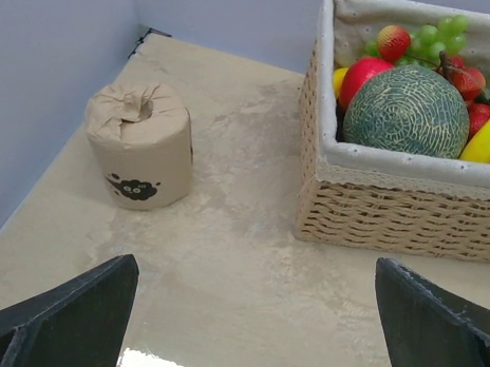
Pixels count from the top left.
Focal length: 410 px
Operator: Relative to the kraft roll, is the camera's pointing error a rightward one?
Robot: yes
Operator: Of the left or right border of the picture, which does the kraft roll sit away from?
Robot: right
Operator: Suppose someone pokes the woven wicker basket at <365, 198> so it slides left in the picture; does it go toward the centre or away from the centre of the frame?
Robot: toward the centre
